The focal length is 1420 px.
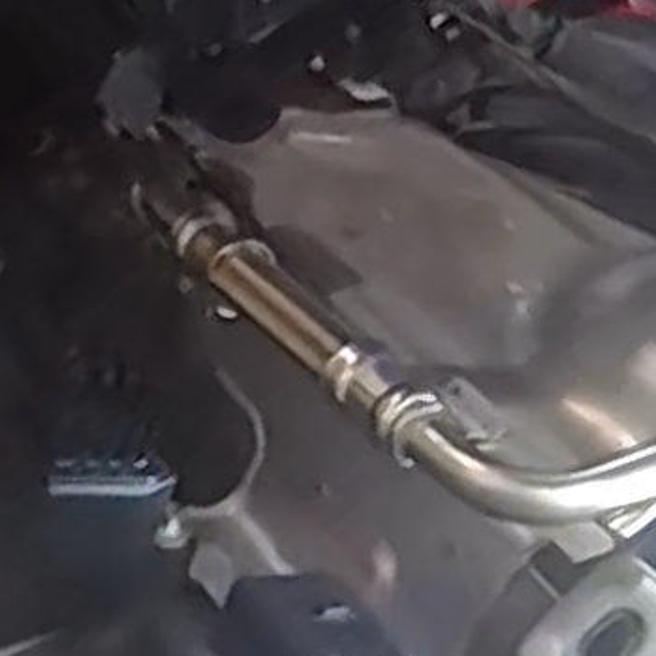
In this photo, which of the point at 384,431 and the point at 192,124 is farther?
the point at 192,124

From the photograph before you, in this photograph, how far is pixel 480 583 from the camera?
11.22 inches

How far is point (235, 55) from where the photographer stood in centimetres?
39.5

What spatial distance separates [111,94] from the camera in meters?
0.346

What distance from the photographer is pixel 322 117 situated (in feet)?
1.259

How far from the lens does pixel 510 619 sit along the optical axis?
0.280m

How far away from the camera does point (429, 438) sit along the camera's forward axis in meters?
0.252

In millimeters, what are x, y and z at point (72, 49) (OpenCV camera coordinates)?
(-63, -68, 360)

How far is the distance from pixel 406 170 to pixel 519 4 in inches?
2.29

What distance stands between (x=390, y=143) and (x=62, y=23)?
87mm

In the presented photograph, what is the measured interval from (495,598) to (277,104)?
16.6 cm

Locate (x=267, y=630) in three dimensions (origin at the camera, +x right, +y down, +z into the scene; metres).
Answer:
(-0.009, 0.045, 0.207)

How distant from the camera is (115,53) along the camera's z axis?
344mm

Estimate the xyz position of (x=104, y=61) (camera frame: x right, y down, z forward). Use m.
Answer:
(-0.054, -0.064, 0.352)

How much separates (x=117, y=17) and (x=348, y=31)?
0.217 ft

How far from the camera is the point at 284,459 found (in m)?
0.328

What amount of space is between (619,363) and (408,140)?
9.1 centimetres

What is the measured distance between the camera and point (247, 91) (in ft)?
1.308

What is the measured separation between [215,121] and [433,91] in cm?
7.6

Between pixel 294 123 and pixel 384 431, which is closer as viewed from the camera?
pixel 384 431
